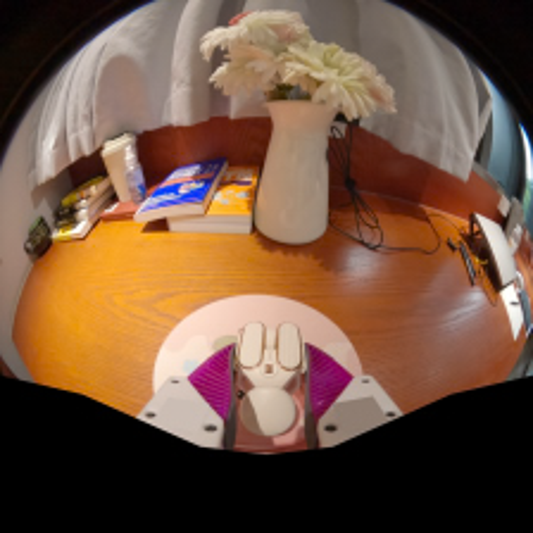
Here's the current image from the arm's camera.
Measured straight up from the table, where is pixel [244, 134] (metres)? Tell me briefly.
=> Relative to the table, the height of pixel [244, 134] is 0.123m.
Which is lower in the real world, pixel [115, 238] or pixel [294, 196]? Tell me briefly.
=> The one that's lower is pixel [115, 238].
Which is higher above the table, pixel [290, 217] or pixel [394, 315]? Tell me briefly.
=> Of pixel [290, 217] and pixel [394, 315], pixel [290, 217] is higher.
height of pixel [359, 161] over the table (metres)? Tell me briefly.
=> Pixel [359, 161] is 0.085m above the table.
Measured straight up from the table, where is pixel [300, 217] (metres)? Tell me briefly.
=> Relative to the table, the height of pixel [300, 217] is 0.049m.
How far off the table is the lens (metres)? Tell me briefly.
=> The camera is 0.224m above the table.
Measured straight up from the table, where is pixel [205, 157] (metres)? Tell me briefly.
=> Relative to the table, the height of pixel [205, 157] is 0.068m.
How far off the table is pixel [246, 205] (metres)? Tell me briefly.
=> Relative to the table, the height of pixel [246, 205] is 0.039m.
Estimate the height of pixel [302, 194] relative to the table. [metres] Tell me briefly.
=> Pixel [302, 194] is 0.084m above the table.
